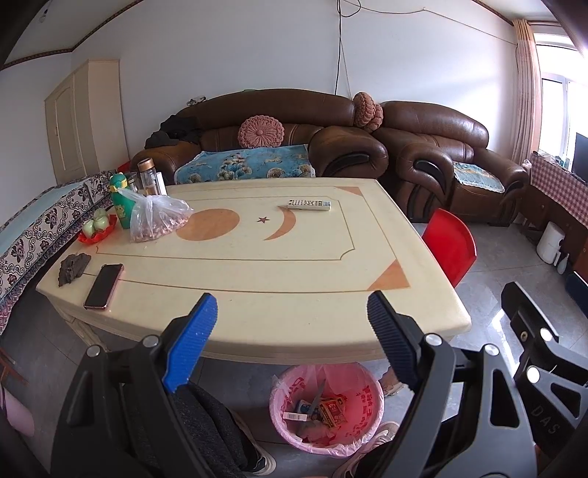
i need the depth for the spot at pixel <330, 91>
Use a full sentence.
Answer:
The spot at pixel <330, 91> lies at roughly 184.9 cm from the camera.
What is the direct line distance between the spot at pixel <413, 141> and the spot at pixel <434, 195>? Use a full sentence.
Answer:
A straight line from the spot at pixel <413, 141> to the spot at pixel <434, 195> would be 43.4 cm long.
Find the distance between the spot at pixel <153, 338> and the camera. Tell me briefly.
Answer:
The spot at pixel <153, 338> sits 7.9 cm from the camera.
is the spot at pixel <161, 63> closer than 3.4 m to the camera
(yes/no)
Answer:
Yes.
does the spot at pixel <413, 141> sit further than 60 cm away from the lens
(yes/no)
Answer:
Yes.
